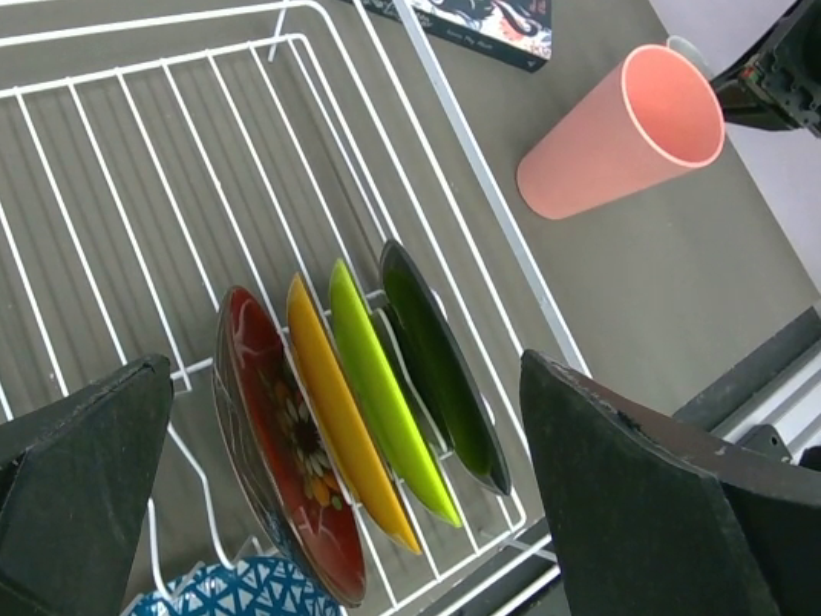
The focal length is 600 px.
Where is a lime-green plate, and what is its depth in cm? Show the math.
Pixel: (386, 414)
Edges: (329, 284), (432, 511)
Size in the image = √((432 - 329)² + (511 - 284)²) = 249 px
True size ≈ 11.4 cm
Distance from the camera = focal length · true size / size in the image = 600 · 11.4 / 249 = 27.5 cm
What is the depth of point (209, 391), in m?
0.354
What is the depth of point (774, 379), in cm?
54.4
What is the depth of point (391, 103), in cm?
46.3
